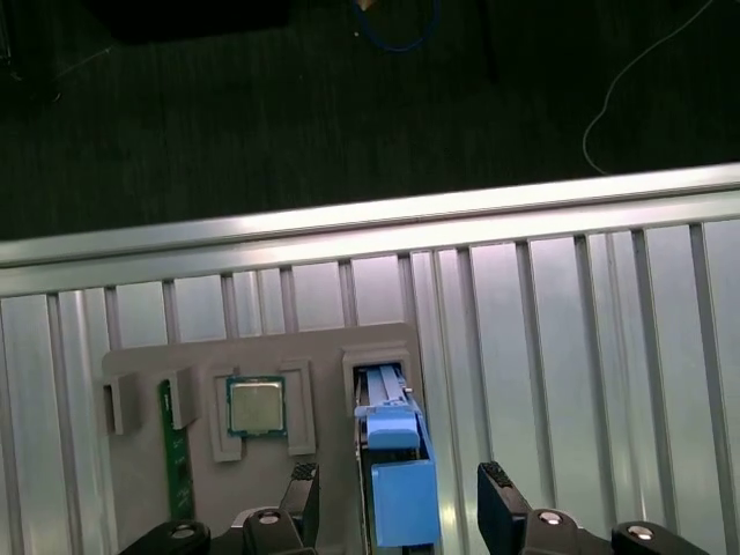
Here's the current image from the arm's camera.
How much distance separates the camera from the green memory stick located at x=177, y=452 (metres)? 0.28 m.
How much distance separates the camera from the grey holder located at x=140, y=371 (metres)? 0.29 m.
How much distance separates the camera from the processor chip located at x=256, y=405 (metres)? 0.28 m.
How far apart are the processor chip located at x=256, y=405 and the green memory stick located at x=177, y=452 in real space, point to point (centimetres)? 6 cm.
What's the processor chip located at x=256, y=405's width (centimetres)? 4 cm.
